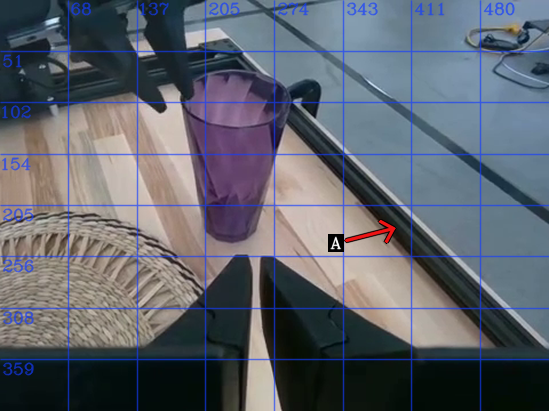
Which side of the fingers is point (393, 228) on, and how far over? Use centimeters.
17.2 to the right
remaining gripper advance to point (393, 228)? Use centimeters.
26.6
